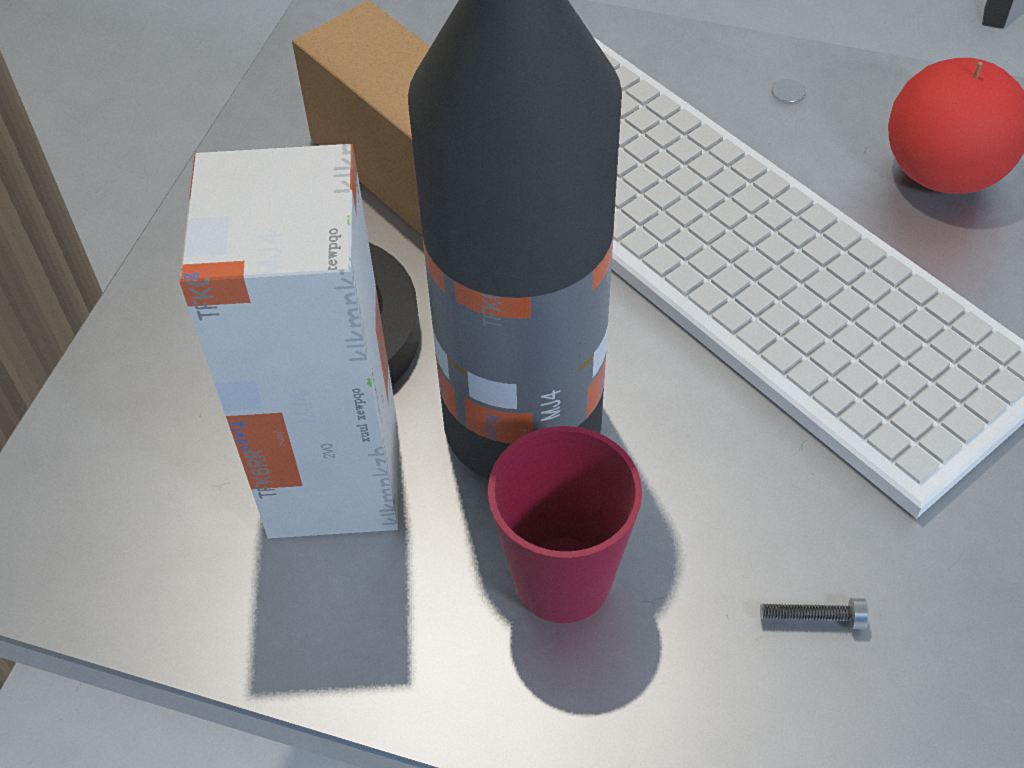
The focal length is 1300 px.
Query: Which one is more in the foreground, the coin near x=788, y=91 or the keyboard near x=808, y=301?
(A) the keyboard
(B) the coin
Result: A
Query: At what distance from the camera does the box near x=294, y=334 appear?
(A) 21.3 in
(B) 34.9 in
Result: A
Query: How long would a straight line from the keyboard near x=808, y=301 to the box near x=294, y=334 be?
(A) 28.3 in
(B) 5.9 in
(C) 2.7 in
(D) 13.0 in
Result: D
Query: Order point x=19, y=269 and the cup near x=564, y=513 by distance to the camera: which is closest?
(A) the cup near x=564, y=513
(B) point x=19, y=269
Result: A
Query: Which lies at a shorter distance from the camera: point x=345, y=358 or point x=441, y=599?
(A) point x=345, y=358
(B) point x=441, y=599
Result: A
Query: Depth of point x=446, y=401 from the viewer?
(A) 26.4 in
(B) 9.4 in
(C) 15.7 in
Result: A
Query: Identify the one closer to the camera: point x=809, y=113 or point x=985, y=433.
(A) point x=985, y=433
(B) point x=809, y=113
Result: A
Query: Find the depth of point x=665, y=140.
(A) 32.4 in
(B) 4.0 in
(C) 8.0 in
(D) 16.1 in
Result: A
